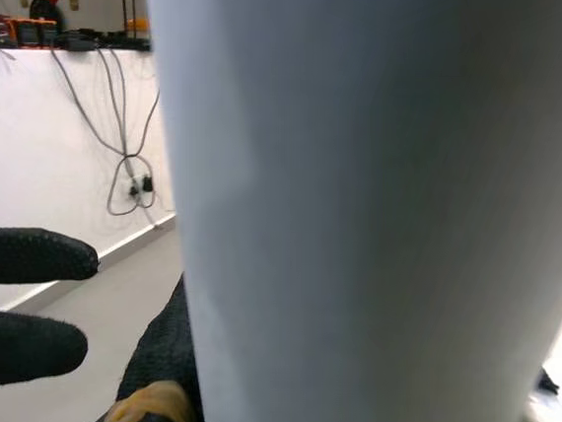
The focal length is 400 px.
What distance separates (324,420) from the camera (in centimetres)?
5.9

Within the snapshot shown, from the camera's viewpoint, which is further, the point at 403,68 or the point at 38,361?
the point at 38,361

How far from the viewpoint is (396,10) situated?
1.73 inches

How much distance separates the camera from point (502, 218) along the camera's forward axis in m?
0.048

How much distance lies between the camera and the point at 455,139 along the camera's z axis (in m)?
0.047

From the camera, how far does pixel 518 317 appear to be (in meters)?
0.053

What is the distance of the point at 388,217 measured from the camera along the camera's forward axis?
48 mm

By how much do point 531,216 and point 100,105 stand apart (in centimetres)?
153.4

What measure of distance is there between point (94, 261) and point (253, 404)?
0.125m

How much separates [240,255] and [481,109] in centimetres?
3.4

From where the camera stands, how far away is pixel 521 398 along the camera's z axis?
62 millimetres

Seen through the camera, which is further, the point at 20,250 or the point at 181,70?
the point at 20,250

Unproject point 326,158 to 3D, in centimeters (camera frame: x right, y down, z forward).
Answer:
(0.6, -0.6, 4.8)

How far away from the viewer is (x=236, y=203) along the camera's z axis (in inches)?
2.05

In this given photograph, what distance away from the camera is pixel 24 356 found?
0.435 ft

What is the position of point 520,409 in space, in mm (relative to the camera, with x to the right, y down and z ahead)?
(38, 31, 63)

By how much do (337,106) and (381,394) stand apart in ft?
0.130

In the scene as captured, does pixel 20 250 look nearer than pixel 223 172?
No

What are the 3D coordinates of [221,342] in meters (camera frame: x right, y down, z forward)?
(-0.009, 0.020, 0.061)

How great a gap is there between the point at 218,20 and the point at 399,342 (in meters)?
0.046
